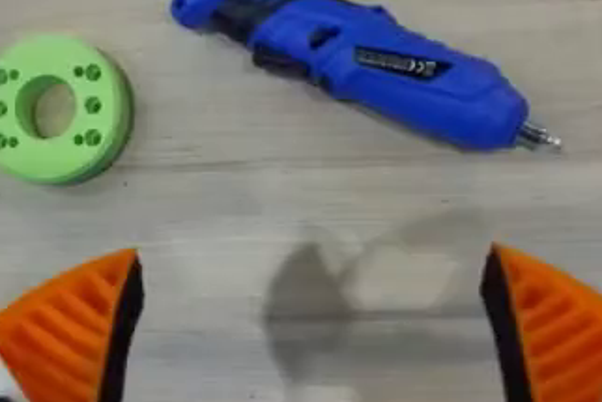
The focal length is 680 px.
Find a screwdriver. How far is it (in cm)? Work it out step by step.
Pixel: (326, 42)
Edge pixels: (354, 102), (390, 14)
Size in pixels = sqrt((390 - 354)^2 + (102 - 14)^2) = 95 px
True size ≈ 5.1 cm
Depth = focal length * true size / size in pixels = 680 * 5.1 / 95 = 36.5 cm
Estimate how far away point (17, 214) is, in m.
0.421
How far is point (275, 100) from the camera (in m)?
0.406
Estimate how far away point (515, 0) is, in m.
0.394
